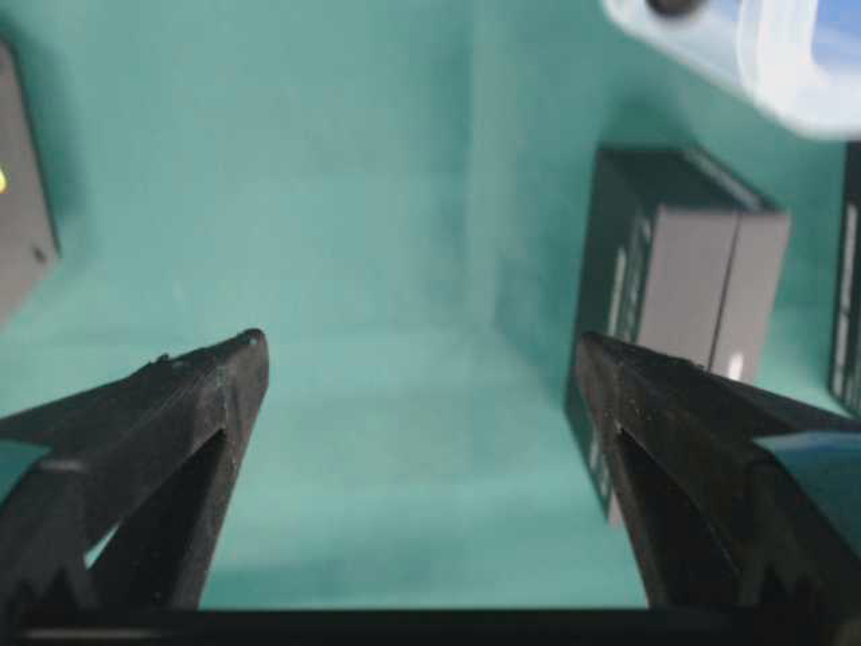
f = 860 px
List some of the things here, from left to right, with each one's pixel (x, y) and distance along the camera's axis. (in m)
gray box: [684, 259], 0.326 m
clear blue plastic container: [799, 61], 0.220 m

